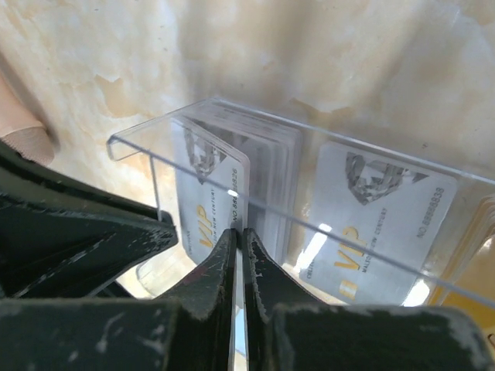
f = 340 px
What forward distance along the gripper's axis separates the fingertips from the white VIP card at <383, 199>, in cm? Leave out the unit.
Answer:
0.6
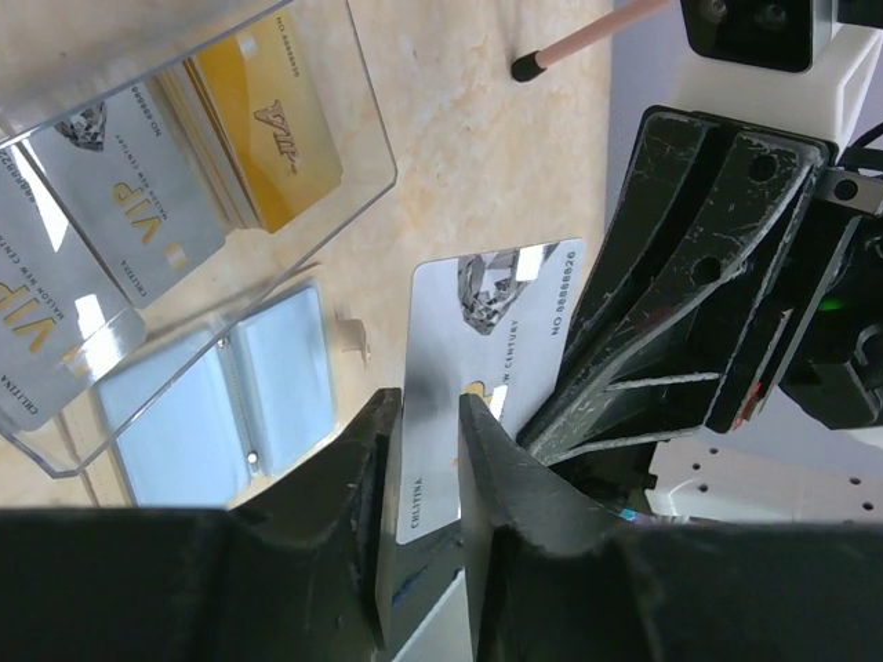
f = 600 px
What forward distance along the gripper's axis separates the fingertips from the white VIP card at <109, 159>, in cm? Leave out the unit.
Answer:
12.0
